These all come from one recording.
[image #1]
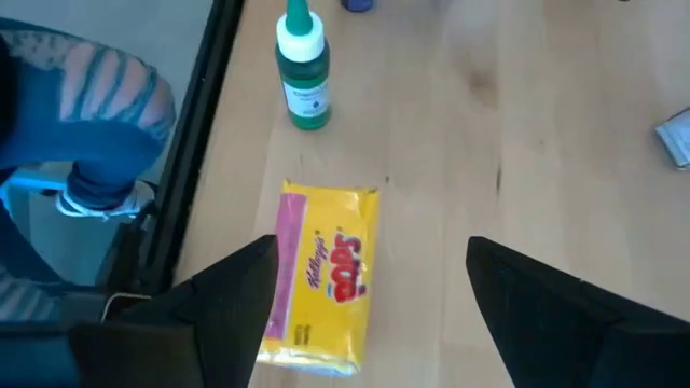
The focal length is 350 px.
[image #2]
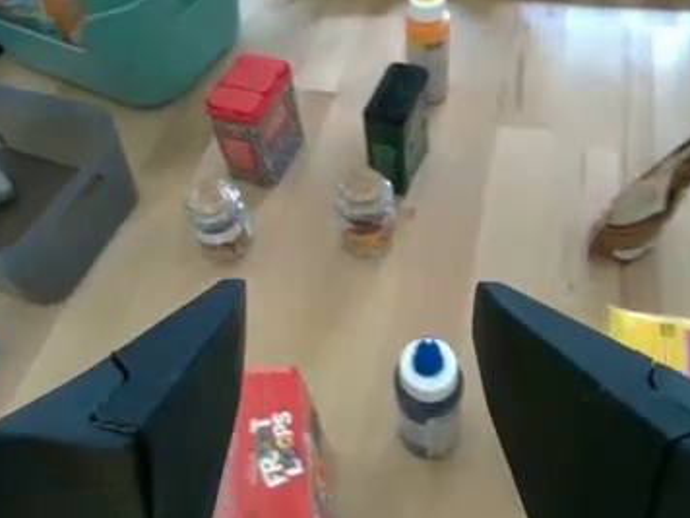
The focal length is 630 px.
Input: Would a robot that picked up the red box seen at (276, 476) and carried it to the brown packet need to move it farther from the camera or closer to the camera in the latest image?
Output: farther
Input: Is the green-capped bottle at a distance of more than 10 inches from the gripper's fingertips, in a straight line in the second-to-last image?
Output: No
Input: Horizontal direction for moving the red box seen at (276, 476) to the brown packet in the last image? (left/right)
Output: right
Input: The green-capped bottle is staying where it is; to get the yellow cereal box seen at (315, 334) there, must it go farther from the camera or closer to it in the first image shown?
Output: farther
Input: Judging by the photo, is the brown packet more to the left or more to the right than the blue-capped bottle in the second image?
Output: right
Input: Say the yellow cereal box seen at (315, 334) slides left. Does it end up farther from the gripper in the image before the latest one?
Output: Yes
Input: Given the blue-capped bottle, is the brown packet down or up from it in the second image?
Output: up
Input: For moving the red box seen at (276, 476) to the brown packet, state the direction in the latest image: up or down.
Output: up
